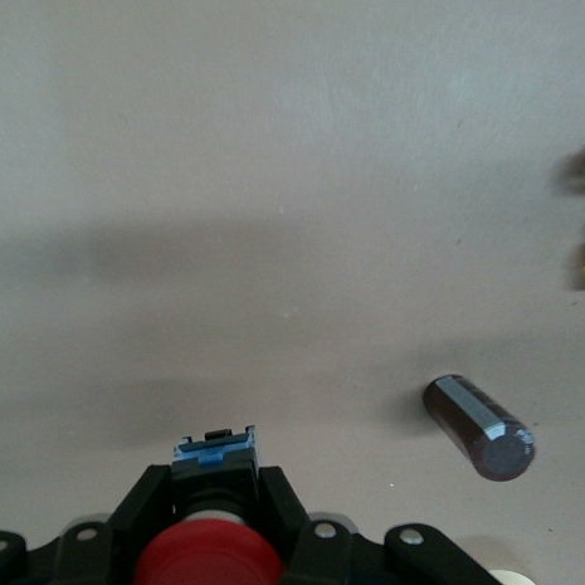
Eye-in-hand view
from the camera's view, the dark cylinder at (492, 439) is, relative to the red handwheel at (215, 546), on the right.
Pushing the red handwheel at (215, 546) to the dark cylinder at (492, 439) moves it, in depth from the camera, farther
